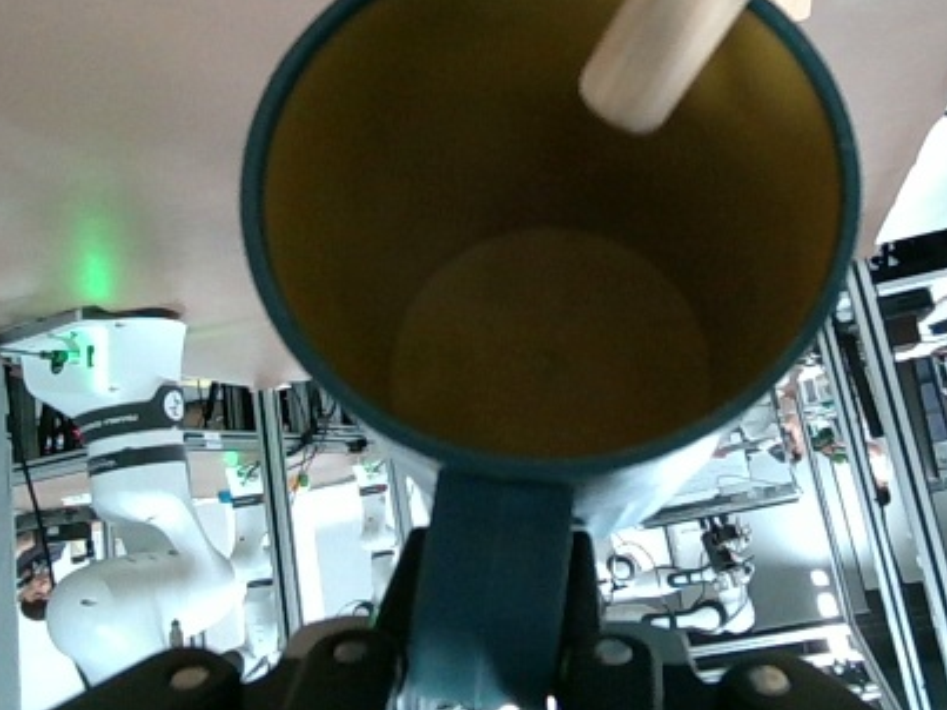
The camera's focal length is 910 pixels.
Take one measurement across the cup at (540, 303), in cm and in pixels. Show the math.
Physical span ≈ 7.7 cm
Endpoints: (266, 97), (713, 433)
Span in the image = √((713 - 266)² + (433 - 97)²) = 559 px
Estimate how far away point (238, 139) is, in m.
0.71
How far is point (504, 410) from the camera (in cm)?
19.5
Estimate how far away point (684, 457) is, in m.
0.12
